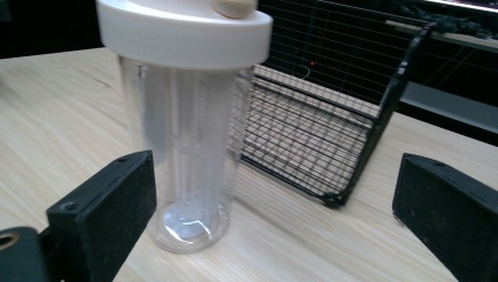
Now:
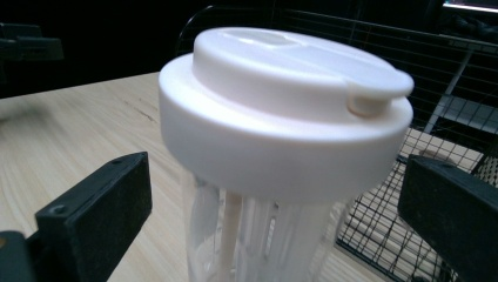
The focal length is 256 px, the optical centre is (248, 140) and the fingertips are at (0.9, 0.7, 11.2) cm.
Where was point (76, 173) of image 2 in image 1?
[34, 128]
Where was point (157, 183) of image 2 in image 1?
[113, 135]
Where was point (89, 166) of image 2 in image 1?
[48, 124]
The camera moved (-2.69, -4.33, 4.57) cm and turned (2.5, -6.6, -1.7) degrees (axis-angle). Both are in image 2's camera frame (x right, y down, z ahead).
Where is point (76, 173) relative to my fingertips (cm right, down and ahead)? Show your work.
Match in image 1: (34, 128)
Lens distortion: small
Without the rotation = (34, 128) rotated by (-2.5, 6.6, 1.7) degrees = (80, 134)
Parallax in y = 134 − 173 = -39 px
Pixels from centre = 134 − 140 = -6 px
Depth = (focal length × move down − pixels from centre × move ahead) / parallax = (256 × (-4.33) − (-6) × 4.57) / (-39) = (-1108.48 − (-27.42)) / (-39) = -1081.06 / (-39) = 27.7 cm
Right of the camera = (x − centre x) × depth / focal length = (76 − 248) × 27.7 / 256 = -18.6 cm
Down from the camera = (y − centre y) × depth / focal length = (173 − 140) × 27.7 / 256 = 3.6 cm
Offset = (right, down, depth) − fingertips = (-18.6, 3.6, 27.7) − (0.9, 0.7, 11.2) = (-19.5, 2.9, 16.5) cm
Between the fingers? no
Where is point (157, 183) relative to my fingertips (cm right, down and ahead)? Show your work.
Match in image 1: (113, 135)
Lens distortion: small
Without the rotation = (113, 135) rotated by (-2.5, 6.6, 1.7) degrees = (149, 143)
Parallax in y = 143 − 183 = -40 px
Pixels from centre = 143 − 140 = 3 px
Depth = (focal length × move down − pixels from centre × move ahead) / parallax = (256 × (-4.33) − 3 × 4.57) / (-40) = (-1108.48 − 13.71) / (-40) = -1122.19 / (-40) = 28.1 cm
Right of the camera = (x − centre x) × depth / focal length = (157 − 248) × 28.1 / 256 = -10.0 cm
Down from the camera = (y − centre y) × depth / focal length = (183 − 140) × 28.1 / 256 = 4.7 cm
Offset = (right, down, depth) − fingertips = (-10.0, 4.7, 28.1) − (0.9, 0.7, 11.2) = (-10.9, 4.0, 16.9) cm
Between the fingers? no
